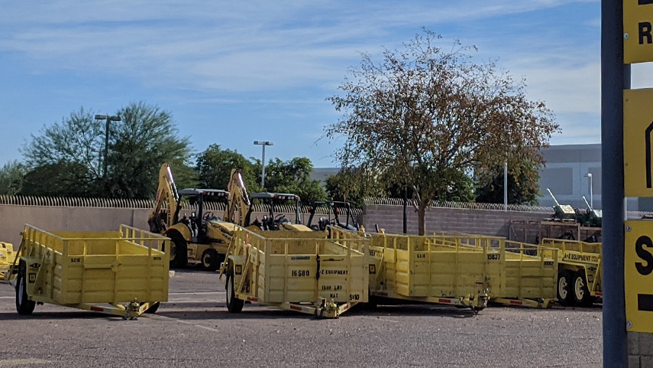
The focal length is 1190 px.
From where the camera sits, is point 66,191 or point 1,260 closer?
point 1,260

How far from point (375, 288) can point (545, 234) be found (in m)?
25.7

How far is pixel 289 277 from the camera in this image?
2141cm

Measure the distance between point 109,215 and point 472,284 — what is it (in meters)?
32.8

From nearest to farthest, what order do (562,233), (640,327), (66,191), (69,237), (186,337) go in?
(640,327), (186,337), (69,237), (562,233), (66,191)

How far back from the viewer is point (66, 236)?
841 inches

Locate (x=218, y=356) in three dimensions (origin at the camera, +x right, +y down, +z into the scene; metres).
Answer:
(-1.23, 2.00, 14.26)

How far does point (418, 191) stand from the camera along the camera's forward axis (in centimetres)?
4304

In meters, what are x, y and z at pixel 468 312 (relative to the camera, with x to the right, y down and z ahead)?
(2.73, 2.47, 22.93)

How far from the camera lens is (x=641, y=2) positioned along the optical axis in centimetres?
783

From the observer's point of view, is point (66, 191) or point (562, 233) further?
point (66, 191)

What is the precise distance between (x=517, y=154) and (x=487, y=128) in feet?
4.98

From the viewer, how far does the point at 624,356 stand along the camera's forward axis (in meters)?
7.80

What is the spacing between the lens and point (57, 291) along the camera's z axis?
811 inches

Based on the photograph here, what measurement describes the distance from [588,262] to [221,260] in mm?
14532

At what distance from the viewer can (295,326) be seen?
19.2 m

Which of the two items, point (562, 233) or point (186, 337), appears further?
point (562, 233)

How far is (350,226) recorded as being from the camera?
151 ft

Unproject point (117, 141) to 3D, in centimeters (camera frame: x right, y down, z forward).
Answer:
(-1246, -258, 7379)

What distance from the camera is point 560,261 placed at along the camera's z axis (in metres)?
25.8

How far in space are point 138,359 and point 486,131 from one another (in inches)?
1185

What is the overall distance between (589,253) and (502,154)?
1701 centimetres

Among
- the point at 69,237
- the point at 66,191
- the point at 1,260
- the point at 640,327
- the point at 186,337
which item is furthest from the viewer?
the point at 66,191
